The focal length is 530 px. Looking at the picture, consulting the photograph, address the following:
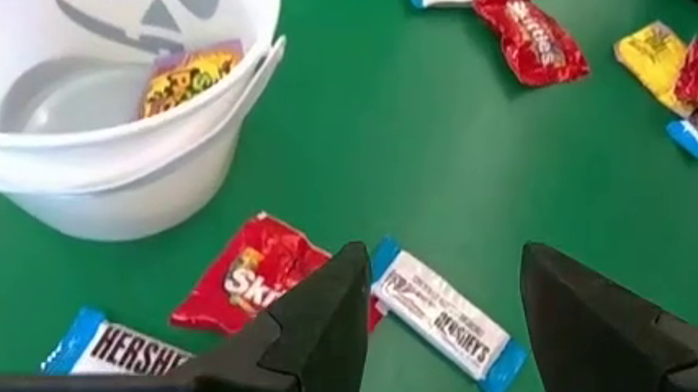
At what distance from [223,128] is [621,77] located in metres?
0.324

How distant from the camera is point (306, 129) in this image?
319 millimetres

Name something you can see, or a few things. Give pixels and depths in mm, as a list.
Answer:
- white bucket (76, 75): 302 mm
- red packet (257, 276): 265 mm
- white-and-blue bar (442, 316): 268 mm

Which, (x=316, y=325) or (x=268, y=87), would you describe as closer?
(x=316, y=325)

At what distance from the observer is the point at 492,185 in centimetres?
32.1

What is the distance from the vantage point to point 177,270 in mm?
270

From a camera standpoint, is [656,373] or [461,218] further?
[461,218]

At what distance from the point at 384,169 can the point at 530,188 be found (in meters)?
0.094

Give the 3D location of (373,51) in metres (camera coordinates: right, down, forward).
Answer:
(0.017, -0.098, 0.355)

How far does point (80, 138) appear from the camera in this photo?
0.166m

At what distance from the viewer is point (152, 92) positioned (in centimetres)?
28.0

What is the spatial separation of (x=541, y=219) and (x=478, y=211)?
0.137 ft

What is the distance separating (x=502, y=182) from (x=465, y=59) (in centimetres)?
9.9

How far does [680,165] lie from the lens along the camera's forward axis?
35.3 cm

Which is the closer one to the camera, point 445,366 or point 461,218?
point 445,366

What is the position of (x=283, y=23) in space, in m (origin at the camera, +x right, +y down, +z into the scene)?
(-0.043, -0.115, 0.355)

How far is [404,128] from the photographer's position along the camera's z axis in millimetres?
331

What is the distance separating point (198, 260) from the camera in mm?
274
